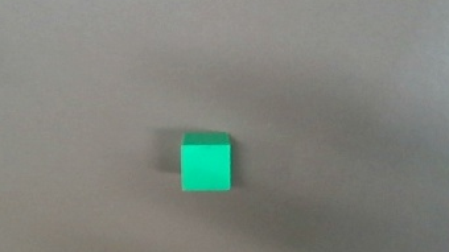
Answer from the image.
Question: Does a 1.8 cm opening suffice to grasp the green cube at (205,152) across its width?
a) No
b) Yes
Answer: a) No

